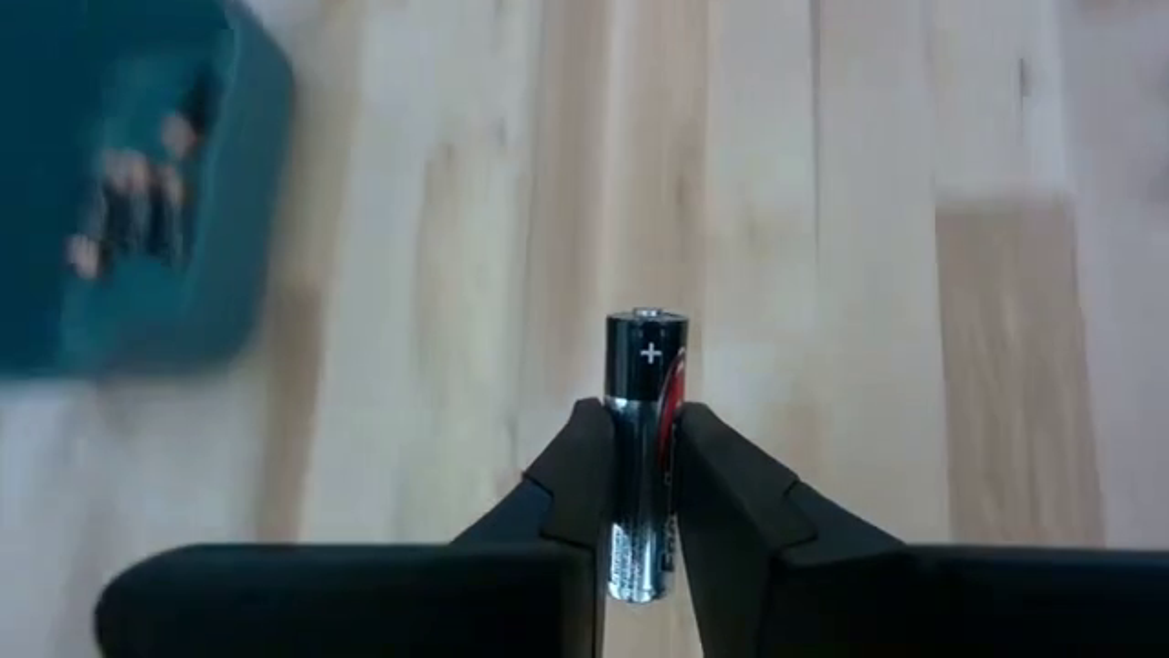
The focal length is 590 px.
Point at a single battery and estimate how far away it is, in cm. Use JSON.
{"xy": [649, 448], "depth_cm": 9.3}
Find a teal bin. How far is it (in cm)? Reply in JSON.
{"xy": [137, 191], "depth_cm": 29.8}
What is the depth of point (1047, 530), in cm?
19.7
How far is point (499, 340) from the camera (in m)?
0.254
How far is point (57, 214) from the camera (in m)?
0.305
